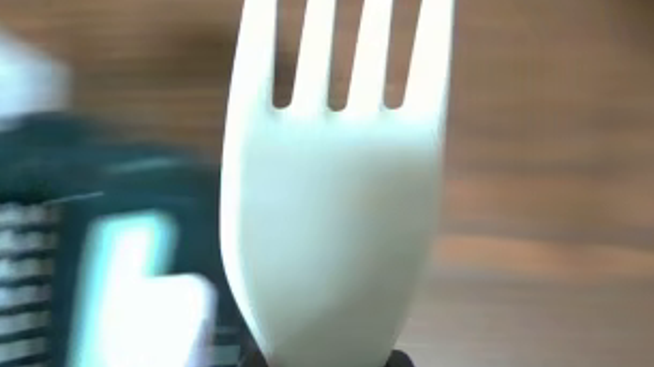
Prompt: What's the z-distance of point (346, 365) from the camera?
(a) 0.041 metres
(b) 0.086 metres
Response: (b)

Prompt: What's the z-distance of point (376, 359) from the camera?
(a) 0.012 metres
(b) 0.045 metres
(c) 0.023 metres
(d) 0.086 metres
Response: (d)

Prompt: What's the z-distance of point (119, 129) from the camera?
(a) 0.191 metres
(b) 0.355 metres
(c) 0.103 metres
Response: (b)

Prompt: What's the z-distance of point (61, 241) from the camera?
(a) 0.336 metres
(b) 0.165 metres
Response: (a)

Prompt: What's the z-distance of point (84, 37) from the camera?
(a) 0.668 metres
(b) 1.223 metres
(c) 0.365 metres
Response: (c)

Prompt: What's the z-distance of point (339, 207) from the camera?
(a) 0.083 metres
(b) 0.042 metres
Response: (a)

